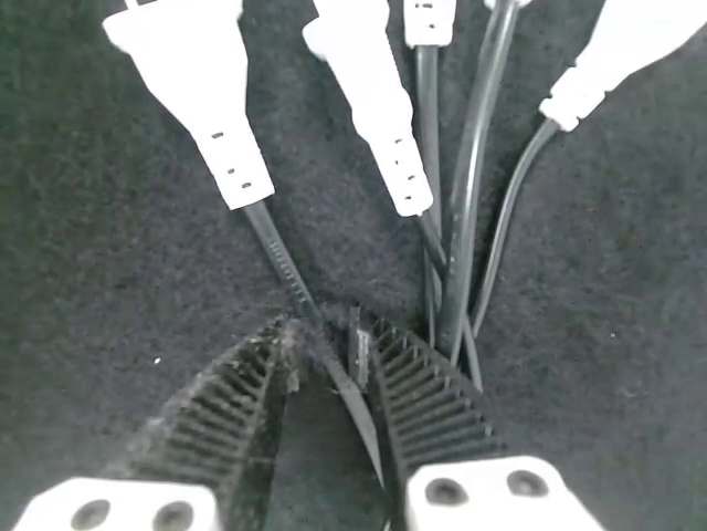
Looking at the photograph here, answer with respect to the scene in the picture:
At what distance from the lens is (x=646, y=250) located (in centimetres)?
12.2

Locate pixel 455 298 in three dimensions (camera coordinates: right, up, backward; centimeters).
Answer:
(2.5, -0.9, -11.3)

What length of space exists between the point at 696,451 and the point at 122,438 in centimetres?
15.3

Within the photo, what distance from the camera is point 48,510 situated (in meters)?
0.069

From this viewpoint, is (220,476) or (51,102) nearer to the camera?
(220,476)

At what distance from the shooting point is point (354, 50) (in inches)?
3.60

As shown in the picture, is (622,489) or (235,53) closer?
(235,53)

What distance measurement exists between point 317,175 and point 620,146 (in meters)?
0.069

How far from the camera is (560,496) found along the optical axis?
7.2cm

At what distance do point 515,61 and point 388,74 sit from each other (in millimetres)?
33

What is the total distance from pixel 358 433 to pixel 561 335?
0.057 metres

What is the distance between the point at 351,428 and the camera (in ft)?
0.418

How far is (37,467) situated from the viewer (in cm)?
12.3

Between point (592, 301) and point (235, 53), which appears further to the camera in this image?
point (592, 301)

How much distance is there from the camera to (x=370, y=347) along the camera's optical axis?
10.7 cm

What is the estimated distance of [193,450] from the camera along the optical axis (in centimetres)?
8.3

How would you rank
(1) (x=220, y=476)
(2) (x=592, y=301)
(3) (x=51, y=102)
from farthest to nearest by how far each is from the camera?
(2) (x=592, y=301)
(3) (x=51, y=102)
(1) (x=220, y=476)

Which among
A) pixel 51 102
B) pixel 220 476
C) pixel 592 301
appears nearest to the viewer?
pixel 220 476

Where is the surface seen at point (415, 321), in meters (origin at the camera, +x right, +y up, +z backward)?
(0.017, -0.015, -0.122)

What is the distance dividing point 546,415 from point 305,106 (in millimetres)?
98

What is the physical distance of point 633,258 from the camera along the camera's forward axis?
0.402ft

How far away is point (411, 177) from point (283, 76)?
3.4 cm

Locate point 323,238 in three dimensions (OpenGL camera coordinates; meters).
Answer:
(-0.005, 0.005, -0.114)
